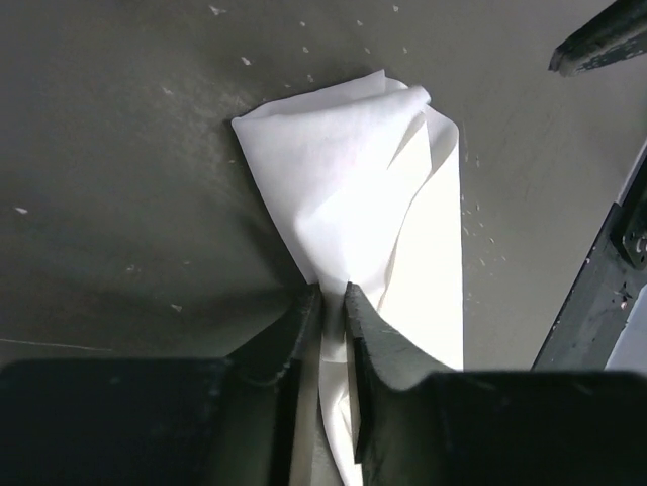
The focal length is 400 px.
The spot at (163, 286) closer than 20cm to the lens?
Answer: Yes.
